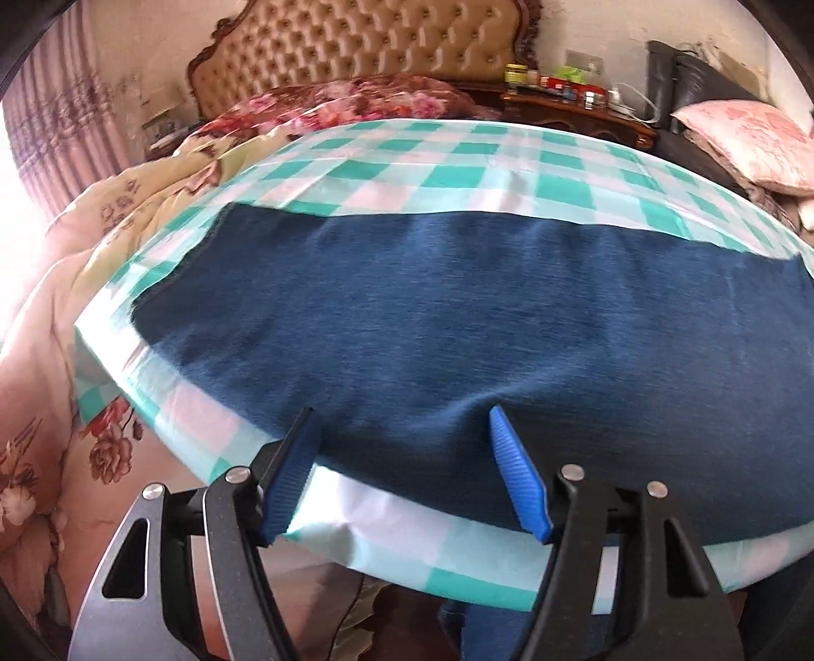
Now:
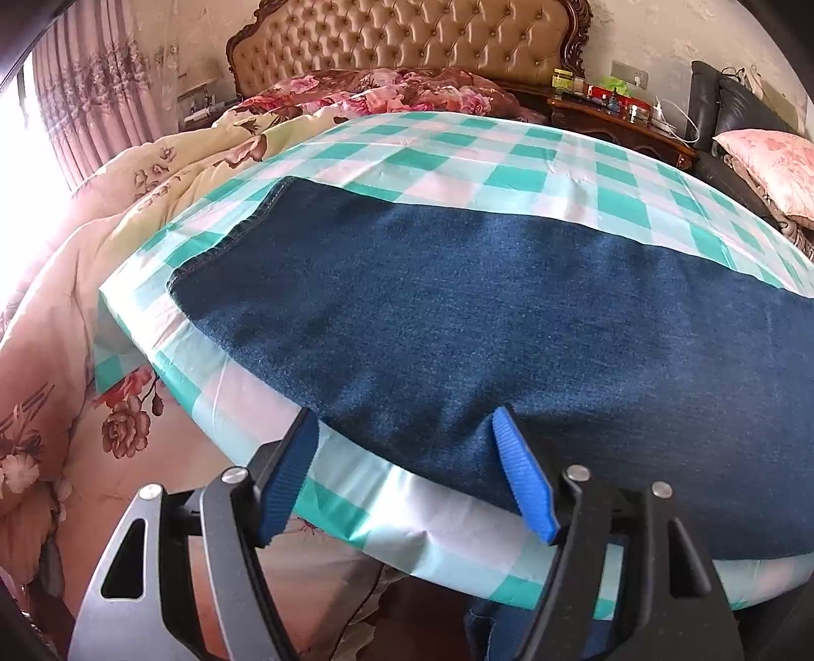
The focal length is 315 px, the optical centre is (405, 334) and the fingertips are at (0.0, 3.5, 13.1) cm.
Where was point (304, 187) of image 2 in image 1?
[244, 212]
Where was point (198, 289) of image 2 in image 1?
[153, 316]
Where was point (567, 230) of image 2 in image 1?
[492, 220]
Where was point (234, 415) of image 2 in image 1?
[186, 428]
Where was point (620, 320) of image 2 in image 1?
[548, 303]
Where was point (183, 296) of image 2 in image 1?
[141, 324]
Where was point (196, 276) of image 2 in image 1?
[151, 304]
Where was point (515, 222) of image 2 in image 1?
[439, 220]
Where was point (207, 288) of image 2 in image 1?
[161, 315]
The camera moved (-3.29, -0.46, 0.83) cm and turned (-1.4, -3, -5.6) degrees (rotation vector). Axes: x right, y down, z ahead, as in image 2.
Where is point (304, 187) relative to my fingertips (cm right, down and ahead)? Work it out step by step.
Same point in image 1: (244, 212)
Lens distortion: too large to triangulate
Estimated depth ≈ 22.5 cm
Right of the camera ≈ -8.1 cm
Down from the camera ≈ -11.9 cm
From the fingertips = (right, down, depth) - fingertips = (-8.1, -11.9, 22.5) - (0.0, 3.5, 13.1) = (-8.1, -15.4, 9.4) cm
Between the fingers? no
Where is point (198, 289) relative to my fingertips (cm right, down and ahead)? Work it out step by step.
Same point in image 1: (153, 316)
Lens distortion: too large to triangulate
Estimated depth ≈ 17.0 cm
Right of the camera ≈ -13.4 cm
Down from the camera ≈ -3.0 cm
From the fingertips = (right, down, depth) - fingertips = (-13.4, -3.0, 17.0) - (0.0, 3.5, 13.1) = (-13.4, -6.5, 3.9) cm
Between the fingers? no
